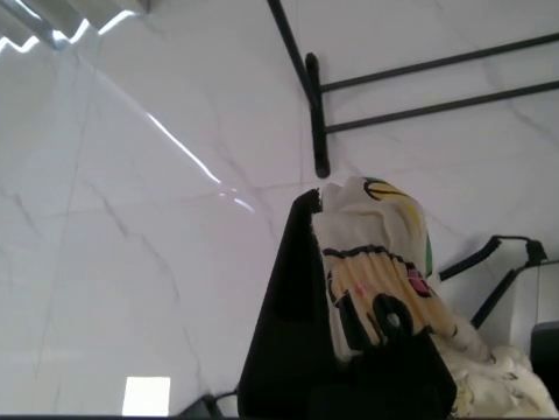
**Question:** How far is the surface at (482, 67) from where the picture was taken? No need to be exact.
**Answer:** Maybe 101 cm.

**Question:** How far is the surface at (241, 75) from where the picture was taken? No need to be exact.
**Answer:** Maybe 125 cm.

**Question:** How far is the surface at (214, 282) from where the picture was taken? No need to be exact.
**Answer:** Maybe 102 cm.

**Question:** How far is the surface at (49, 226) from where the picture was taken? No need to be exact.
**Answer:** Maybe 126 cm.

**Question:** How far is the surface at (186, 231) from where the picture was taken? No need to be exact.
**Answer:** Maybe 110 cm.

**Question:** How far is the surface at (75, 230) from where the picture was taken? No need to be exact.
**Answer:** Maybe 122 cm.

